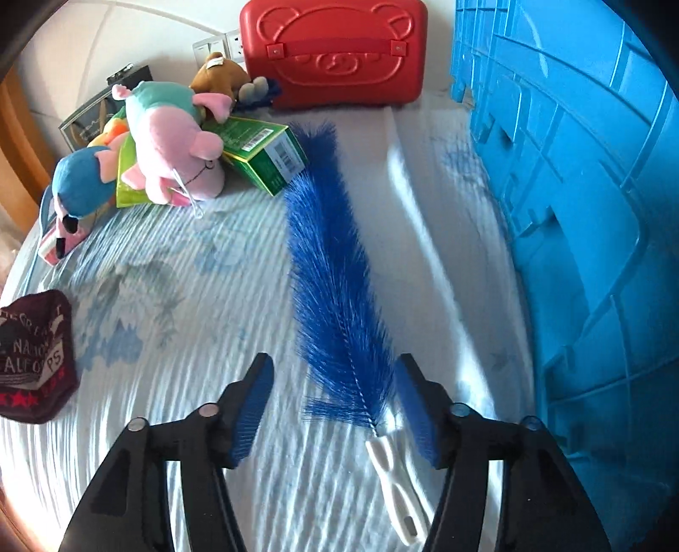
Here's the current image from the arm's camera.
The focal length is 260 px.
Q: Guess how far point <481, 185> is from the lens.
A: 261 millimeters or so.
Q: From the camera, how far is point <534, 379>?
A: It's 153 millimeters away.
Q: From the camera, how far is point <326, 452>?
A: Approximately 145 millimeters.
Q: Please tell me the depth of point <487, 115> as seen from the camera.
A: Roughly 156 millimeters.
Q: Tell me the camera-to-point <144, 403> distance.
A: 160 millimeters or so.
